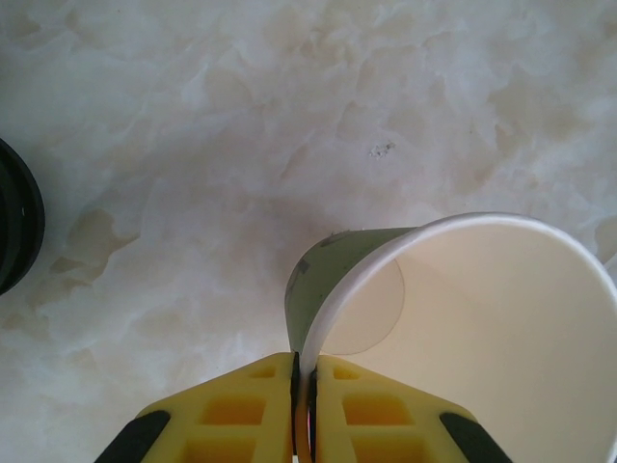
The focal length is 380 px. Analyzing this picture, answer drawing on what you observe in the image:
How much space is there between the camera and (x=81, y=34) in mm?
185

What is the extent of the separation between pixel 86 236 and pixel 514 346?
0.642 feet

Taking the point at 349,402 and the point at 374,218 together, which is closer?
the point at 349,402

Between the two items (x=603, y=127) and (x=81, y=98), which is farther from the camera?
(x=603, y=127)

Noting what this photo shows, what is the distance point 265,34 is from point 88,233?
138mm

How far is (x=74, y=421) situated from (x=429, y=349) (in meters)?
0.18

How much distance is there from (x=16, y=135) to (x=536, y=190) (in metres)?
0.28

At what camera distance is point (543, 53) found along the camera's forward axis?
0.22 m

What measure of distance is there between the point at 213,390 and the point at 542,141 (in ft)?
0.78

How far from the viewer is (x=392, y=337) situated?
0.19m

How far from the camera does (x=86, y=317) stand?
0.19 metres

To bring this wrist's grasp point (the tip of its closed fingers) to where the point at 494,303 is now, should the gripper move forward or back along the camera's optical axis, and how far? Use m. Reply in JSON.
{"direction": "forward", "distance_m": 0.040}

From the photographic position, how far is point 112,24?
0.19m

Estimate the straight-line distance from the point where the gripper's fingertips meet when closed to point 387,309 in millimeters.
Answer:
103

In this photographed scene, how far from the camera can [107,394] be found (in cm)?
19.6

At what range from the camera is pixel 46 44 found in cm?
18.3

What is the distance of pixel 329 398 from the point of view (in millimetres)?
70

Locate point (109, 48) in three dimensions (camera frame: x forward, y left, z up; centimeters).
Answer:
(18.8, 9.6, 9.3)

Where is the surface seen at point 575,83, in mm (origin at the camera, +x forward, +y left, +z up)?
(227, -165, 92)

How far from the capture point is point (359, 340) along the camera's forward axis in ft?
0.62

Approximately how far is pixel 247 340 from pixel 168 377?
4.6 centimetres

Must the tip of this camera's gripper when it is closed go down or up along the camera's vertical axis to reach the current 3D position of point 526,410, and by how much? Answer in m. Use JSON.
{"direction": "down", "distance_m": 0.021}

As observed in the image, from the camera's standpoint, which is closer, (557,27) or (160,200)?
(160,200)

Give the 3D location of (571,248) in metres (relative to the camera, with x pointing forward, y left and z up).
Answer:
(0.093, -0.066, -0.003)

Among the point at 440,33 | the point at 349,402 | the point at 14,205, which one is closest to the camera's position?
the point at 349,402

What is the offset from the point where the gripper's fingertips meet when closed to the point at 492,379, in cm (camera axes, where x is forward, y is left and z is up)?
(3.9, -6.6, -1.7)

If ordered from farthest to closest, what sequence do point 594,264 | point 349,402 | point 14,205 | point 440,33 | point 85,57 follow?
point 440,33 → point 85,57 → point 14,205 → point 594,264 → point 349,402
